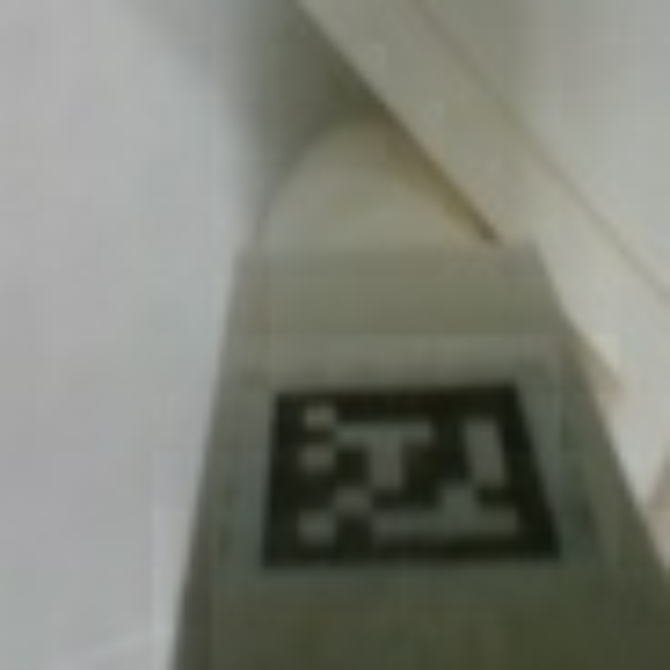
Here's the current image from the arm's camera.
<question>Compare the depth of point [98, 251] and the leg at pixel [418, 498]; which is closer to the camera?</question>
<answer>the leg at pixel [418, 498]</answer>
<question>How far is point [557, 236] from where the picture was taken?</question>
<answer>12.0 cm</answer>
<question>Depth estimate for point [462, 149], please.</question>
<answer>11.9 cm</answer>
<question>Estimate the camera's range to point [586, 527].</question>
<answer>7.8 cm</answer>
<question>Measure how far the leg at pixel [418, 498] and point [557, 236] are from each other.</question>
<answer>4.5 cm</answer>
<question>how far is point [236, 506] from point [586, 527] in real life</question>
<answer>2.4 cm</answer>
